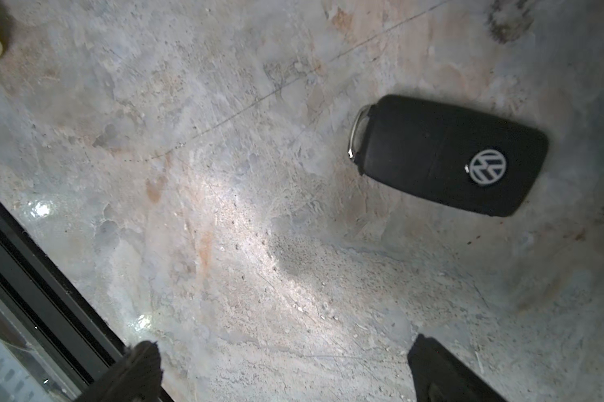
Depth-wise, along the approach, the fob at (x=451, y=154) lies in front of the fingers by 5 centimeters.
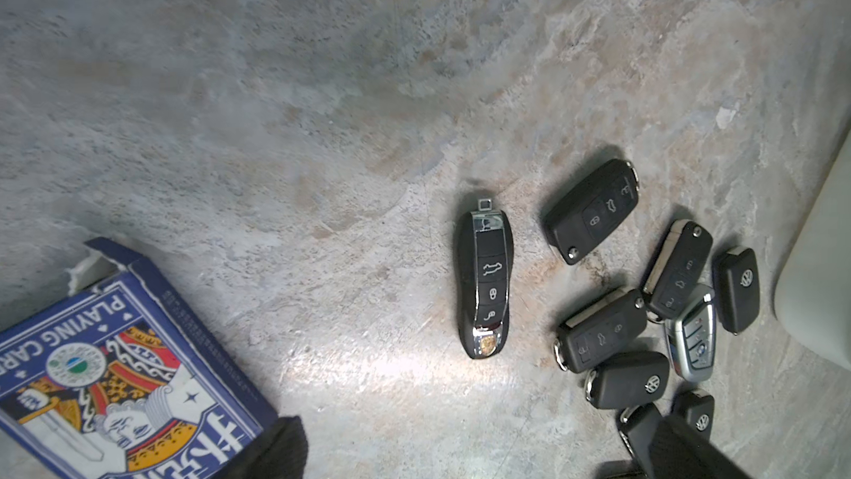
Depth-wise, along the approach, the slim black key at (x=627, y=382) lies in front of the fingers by 11 centimeters.
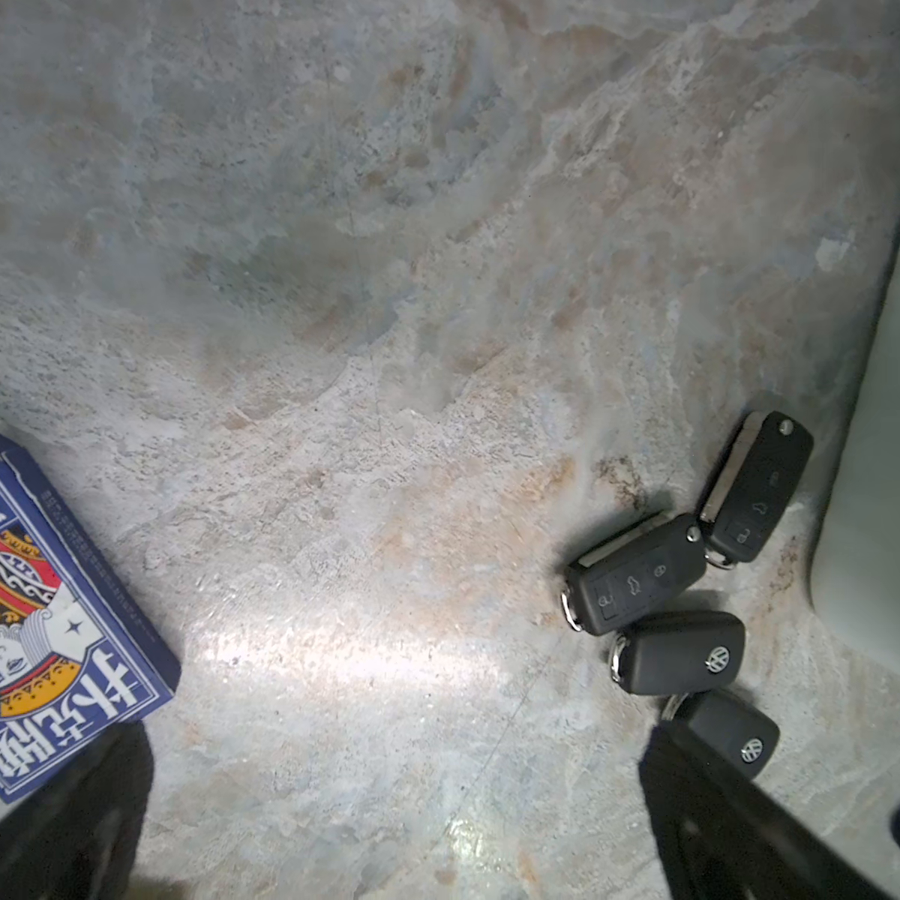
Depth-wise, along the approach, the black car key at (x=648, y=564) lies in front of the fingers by 11 centimeters.
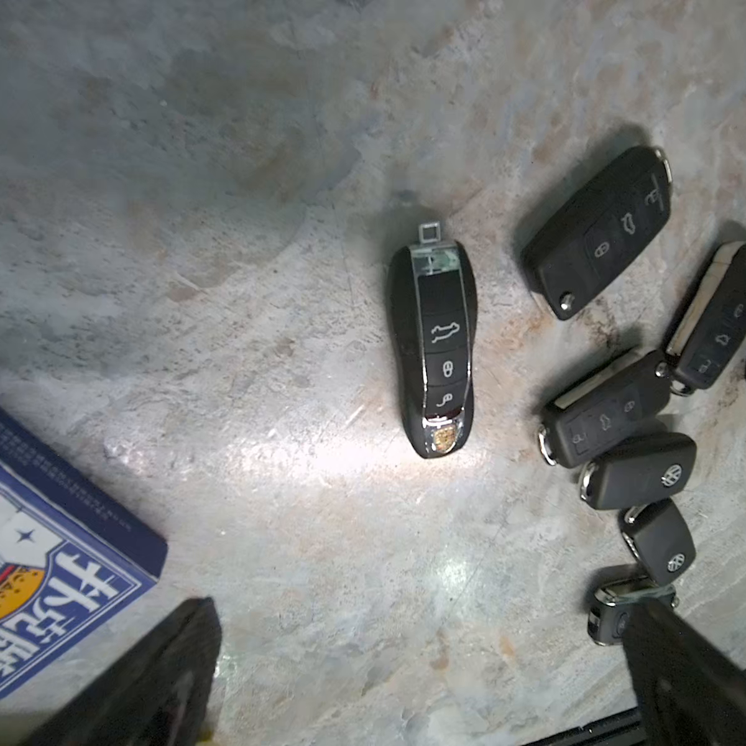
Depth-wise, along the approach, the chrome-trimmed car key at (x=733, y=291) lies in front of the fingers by 12 centimeters.
